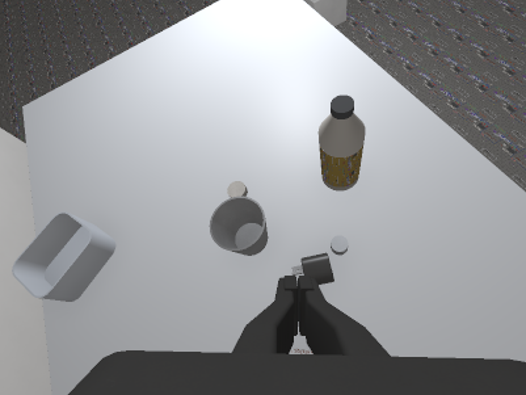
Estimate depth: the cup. 52.2 centimetres.
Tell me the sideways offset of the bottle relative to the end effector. Right by 7.7 centimetres.
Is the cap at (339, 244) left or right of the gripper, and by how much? Right by 8.5 centimetres.
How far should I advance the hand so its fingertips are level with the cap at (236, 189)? 38.9 centimetres.
